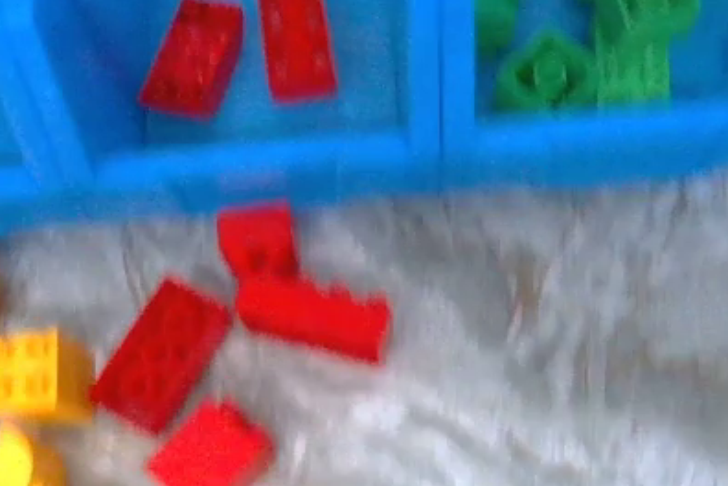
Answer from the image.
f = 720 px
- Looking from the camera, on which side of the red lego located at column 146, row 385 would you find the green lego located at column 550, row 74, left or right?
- right
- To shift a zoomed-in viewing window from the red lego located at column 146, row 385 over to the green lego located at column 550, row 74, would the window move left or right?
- right
